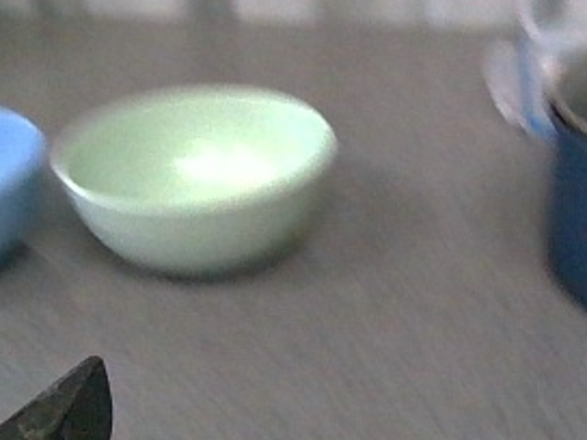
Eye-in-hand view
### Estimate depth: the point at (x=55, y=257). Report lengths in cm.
Approx. 45.0 cm

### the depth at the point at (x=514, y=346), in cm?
Approx. 36.4 cm

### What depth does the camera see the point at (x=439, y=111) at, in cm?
Approx. 59.3 cm

